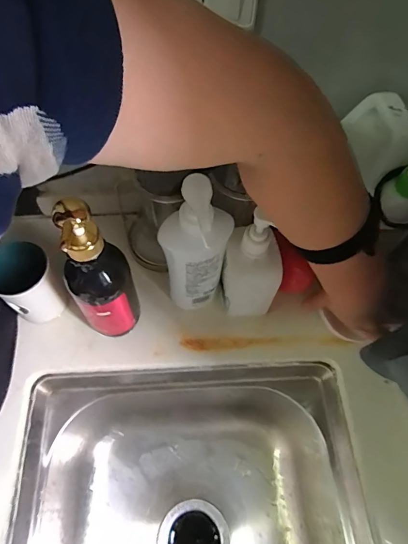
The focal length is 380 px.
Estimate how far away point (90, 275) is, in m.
0.389
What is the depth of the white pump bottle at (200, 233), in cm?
44.5
